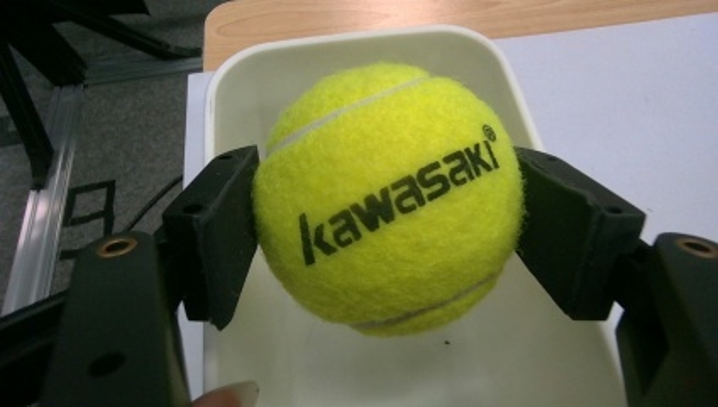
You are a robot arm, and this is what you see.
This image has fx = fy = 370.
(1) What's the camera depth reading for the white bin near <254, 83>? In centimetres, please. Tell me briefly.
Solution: Roughly 13.1 cm from the viewpoint.
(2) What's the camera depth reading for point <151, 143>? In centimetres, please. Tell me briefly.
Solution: Roughly 103.0 cm from the viewpoint.
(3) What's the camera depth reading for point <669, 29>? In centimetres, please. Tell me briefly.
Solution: Roughly 26.1 cm from the viewpoint.
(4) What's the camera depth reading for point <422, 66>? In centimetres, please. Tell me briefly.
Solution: Roughly 13.8 cm from the viewpoint.
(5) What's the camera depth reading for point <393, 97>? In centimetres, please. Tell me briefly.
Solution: Roughly 8.0 cm from the viewpoint.
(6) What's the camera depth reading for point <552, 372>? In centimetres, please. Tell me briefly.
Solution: Roughly 11.2 cm from the viewpoint.
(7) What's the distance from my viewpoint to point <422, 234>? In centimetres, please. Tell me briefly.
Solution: Roughly 7.6 cm from the viewpoint.
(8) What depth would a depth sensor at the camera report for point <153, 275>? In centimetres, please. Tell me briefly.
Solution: Looks like 6.5 cm.
